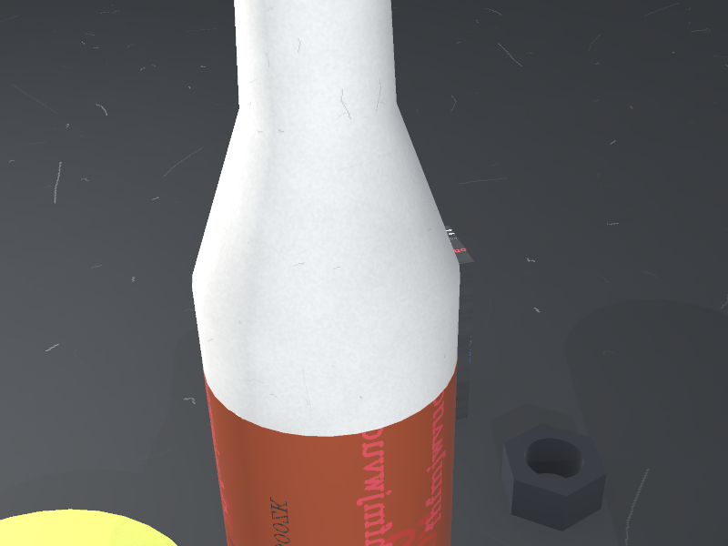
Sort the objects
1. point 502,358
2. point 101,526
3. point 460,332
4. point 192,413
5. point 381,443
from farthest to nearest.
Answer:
point 502,358 > point 192,413 > point 460,332 > point 101,526 > point 381,443

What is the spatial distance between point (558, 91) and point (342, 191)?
0.522 m

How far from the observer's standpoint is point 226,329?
19.7cm

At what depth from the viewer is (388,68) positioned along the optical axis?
0.605 feet

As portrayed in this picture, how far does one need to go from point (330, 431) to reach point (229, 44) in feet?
2.051

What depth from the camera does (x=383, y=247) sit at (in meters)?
0.189

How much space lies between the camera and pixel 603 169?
0.567 m

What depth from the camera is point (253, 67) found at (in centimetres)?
18.0

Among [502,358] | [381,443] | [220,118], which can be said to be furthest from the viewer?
[220,118]

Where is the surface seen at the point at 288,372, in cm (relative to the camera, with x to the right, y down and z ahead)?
(-1.5, 2.0, 19.5)

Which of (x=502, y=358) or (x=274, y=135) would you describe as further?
(x=502, y=358)

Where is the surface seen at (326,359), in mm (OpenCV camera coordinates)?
(-8, 17, 192)

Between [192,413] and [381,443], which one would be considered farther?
[192,413]

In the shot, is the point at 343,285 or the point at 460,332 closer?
the point at 343,285

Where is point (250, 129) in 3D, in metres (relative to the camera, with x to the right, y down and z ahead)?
(-0.022, -0.028, 0.187)

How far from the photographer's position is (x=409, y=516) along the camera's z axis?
0.732ft

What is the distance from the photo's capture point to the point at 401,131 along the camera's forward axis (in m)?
0.193

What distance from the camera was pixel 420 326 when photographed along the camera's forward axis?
19.7cm

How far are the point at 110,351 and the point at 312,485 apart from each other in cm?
23.7

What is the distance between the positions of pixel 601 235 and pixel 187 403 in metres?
0.237

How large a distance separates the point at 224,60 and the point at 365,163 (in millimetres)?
588

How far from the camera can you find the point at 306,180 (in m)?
0.183

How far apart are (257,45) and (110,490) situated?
0.738ft
